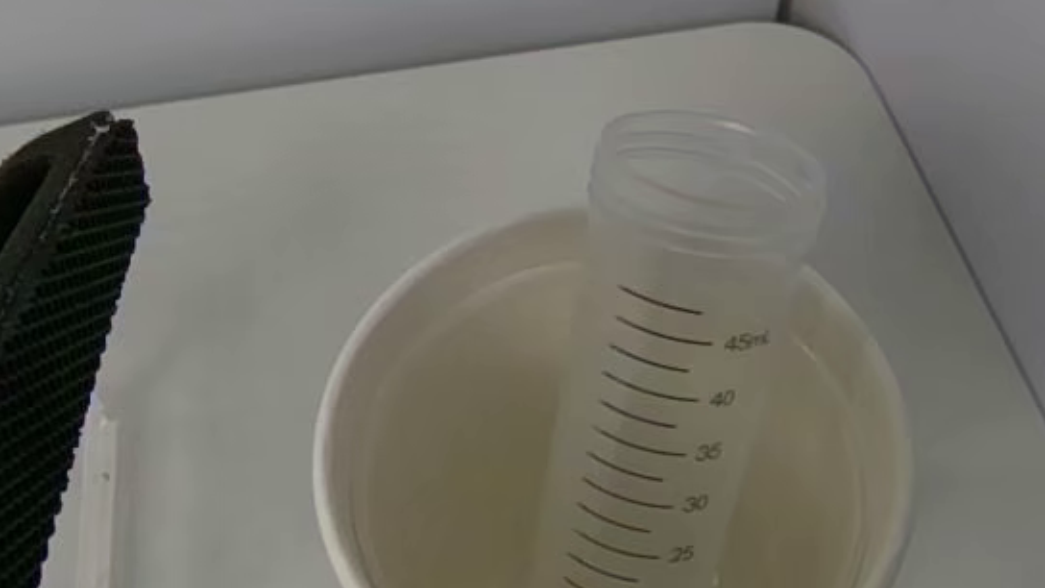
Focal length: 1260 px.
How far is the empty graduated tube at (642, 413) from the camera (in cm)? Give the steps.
True size: about 2.8 cm
Endpoints: (561, 399), (758, 433)
Size in the image = sqrt((758 - 561)^2 + (433 - 399)^2) = 200 px
Depth = focal length * true size / size in the image = 1260 * 2.8 / 200 = 17.6 cm
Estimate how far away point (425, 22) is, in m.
0.345
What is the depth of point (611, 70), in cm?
34.1
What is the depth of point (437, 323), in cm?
18.2
